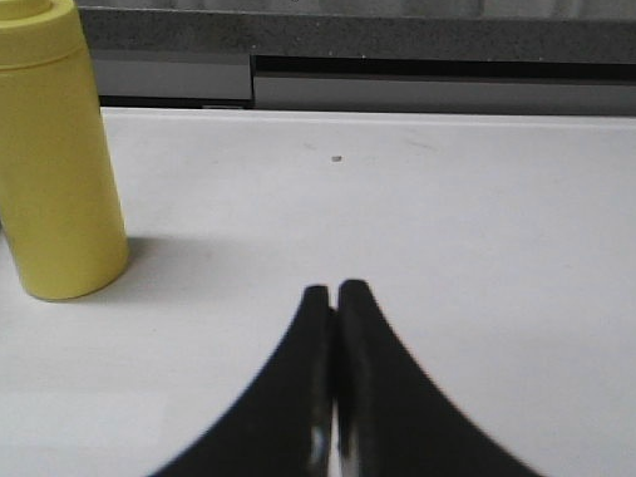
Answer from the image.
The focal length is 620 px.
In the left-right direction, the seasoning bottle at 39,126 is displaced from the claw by 15 centimeters left.
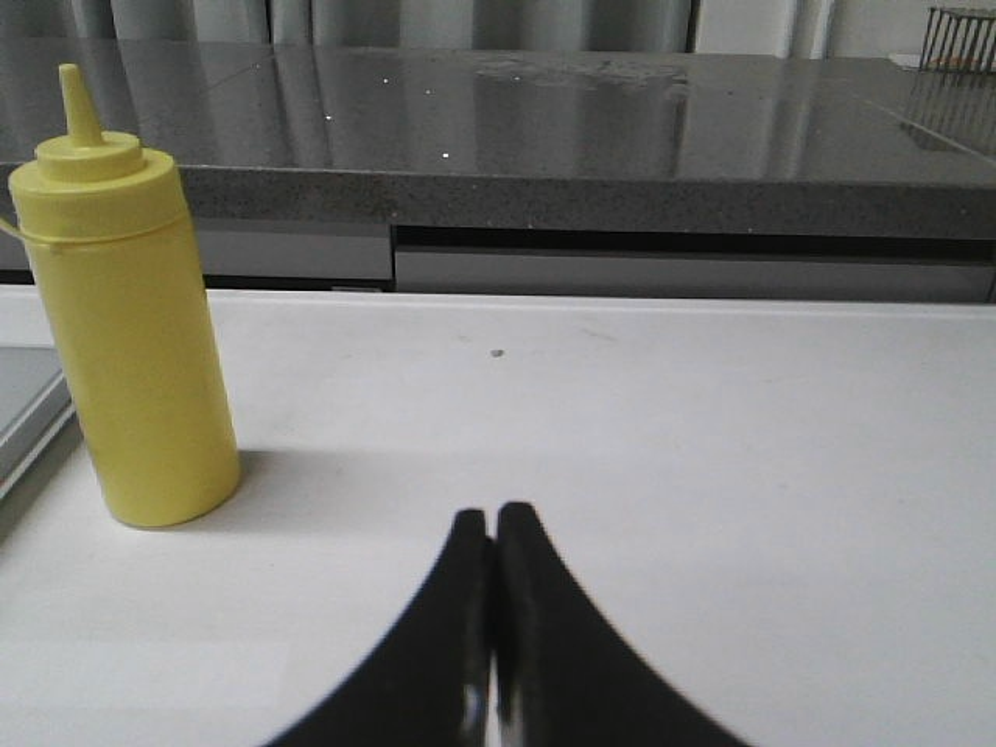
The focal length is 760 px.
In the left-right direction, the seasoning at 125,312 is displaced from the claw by 15 centimeters left.
